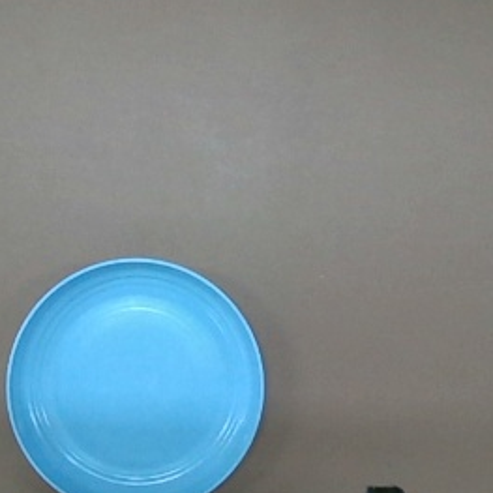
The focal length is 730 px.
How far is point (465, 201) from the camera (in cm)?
58.9
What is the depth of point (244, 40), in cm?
59.0
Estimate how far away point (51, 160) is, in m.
0.585
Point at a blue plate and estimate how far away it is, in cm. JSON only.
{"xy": [137, 368], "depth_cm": 57.5}
